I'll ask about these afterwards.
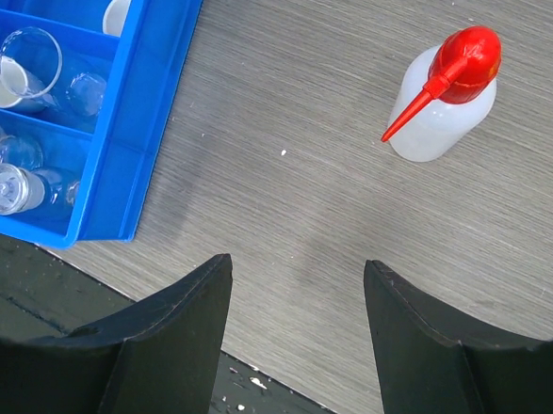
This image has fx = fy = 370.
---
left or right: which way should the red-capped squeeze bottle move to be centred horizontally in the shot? left
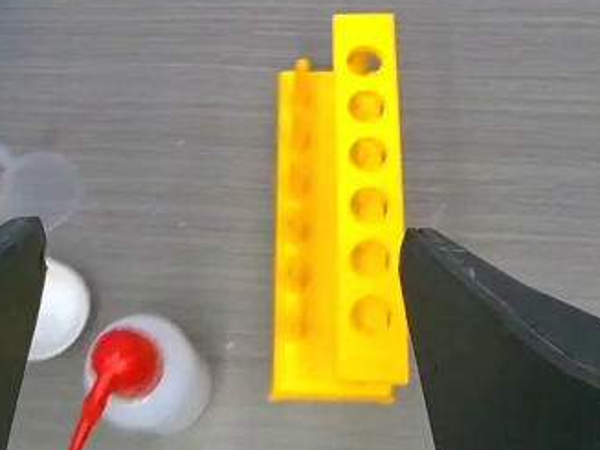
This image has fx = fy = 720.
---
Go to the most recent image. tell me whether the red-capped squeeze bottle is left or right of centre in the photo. left
